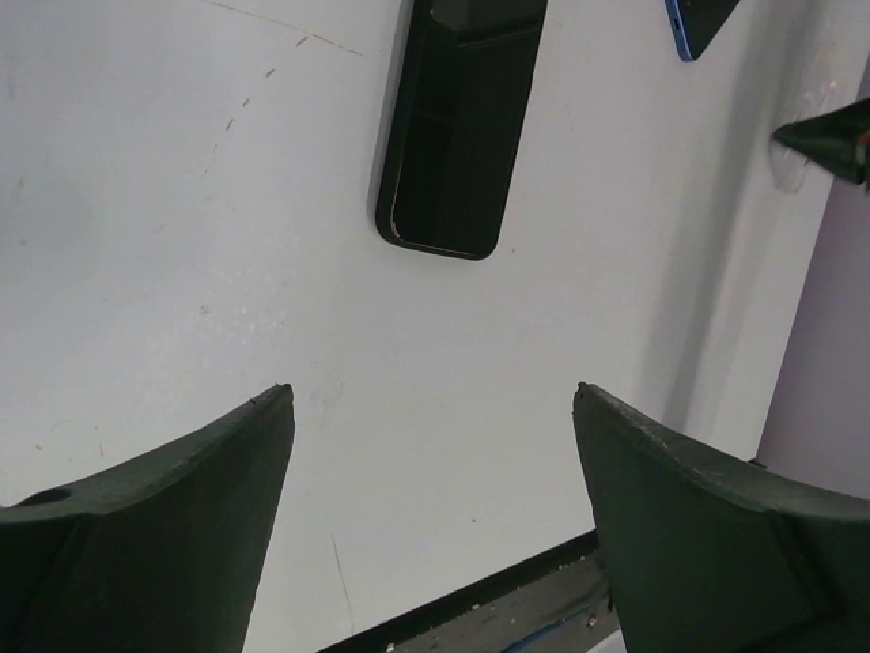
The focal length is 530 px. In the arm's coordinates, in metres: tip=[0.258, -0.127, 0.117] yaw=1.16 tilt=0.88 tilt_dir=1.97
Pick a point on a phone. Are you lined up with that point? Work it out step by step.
Phone: at (472, 48)
Going straight down, the gripper lands at: (275, 316)
Error right in the picture ≈ 0.105 m
Error up in the picture ≈ 0.117 m
Picture right, in the arm's axes = (cos(yaw), sin(yaw)) = (cos(1.16), sin(1.16)) = (0.399, 0.917)
Picture up, in the arm's axes = (-sin(yaw), cos(yaw)) = (-0.917, 0.399)
Move = error right * picture right + error up * picture up = 0.105 * (0.399, 0.917) + 0.117 * (-0.917, 0.399) = (-0.065, 0.143) m
New position = tip + move = (0.258, -0.127) + (-0.065, 0.143) = (0.193, 0.016) m
Length of the move = sqrt((-0.065)^2 + 0.143^2) = 0.157 m
Lined up (within 0.02 m)? 0.157 >= 0.02, so no
